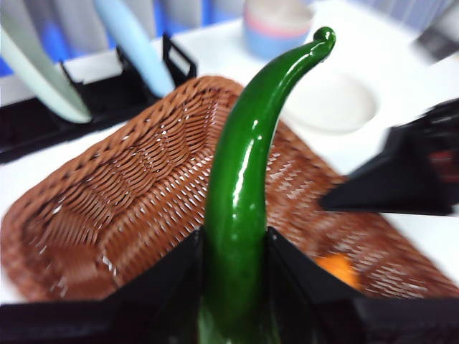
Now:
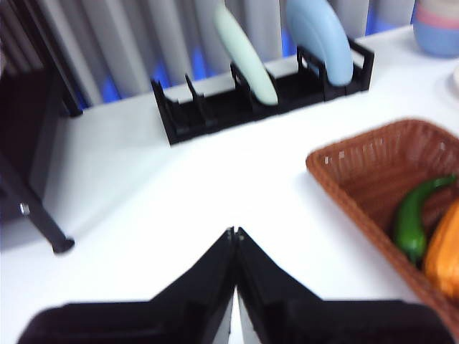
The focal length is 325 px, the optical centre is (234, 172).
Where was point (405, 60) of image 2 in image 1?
[235, 61]
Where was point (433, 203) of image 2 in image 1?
hidden
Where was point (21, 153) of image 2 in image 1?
out of view
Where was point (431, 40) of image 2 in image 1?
[256, 43]
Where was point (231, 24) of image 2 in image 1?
[1, 37]
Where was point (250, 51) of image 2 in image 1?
[33, 71]
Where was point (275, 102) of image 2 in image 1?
[88, 119]
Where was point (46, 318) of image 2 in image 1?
on the gripper
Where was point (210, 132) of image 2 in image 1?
[5, 160]
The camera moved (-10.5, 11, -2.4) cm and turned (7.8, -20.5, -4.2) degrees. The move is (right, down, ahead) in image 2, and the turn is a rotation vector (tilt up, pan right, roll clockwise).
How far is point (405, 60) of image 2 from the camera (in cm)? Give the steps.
Same point in image 1: (235, 61)
Lens distortion: small
Corrected for the turn = (235, 61) rotated by (-7.8, 20.5, 4.2) degrees = (361, 108)
Shift in y = 108 - 60 = 48 px
Pixels from centre = 108 - 172 = -64 px
Depth = (focal length * move down - pixels from centre * move ahead) / shift = (325 * 11 - (-64) * (-2.4)) / 48 = (3575 - 153.6) / 48 = 3421.4 / 48 = 71.3 cm
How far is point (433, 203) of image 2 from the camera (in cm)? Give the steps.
Same point in image 1: hidden, so can't triangulate
Estimated depth ≈ 40.9 cm
